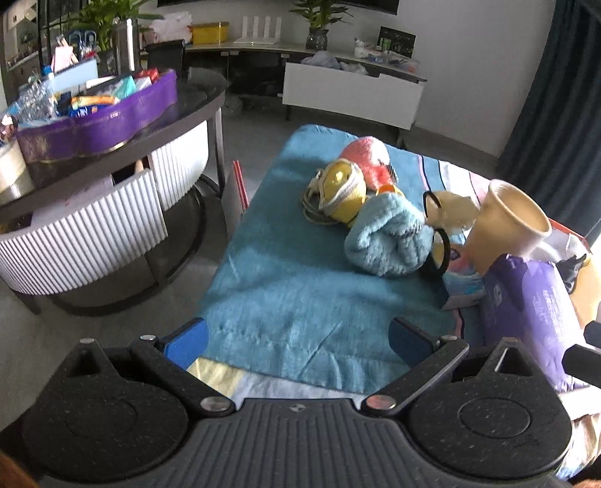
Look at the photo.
shallower of the spot at pixel (388, 294) and the spot at pixel (186, 277): spot at pixel (388, 294)
nearer the camera, the spot at pixel (281, 236) or the spot at pixel (207, 35): spot at pixel (281, 236)
distance from the spot at pixel (364, 158) to the spot at pixel (305, 34) (cm): 132.8
camera depth of the spot at pixel (364, 158) (cm): 33.9
the spot at pixel (188, 162) observed depth (cm): 53.4
